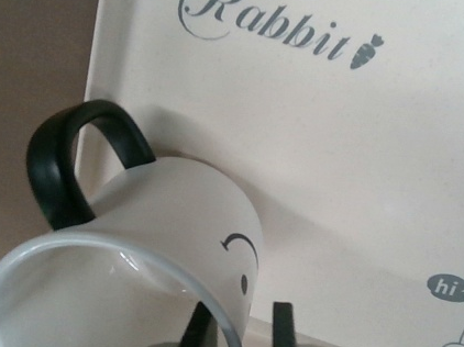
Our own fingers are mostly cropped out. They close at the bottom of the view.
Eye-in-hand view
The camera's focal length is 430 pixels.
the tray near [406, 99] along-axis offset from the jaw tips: 3.1 centimeters.
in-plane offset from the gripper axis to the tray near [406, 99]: Right: 7.0 centimeters / up: 9.6 centimeters.
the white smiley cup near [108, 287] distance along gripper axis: 3.7 centimeters.
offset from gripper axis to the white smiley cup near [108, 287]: Left: 6.6 centimeters / up: 0.9 centimeters.
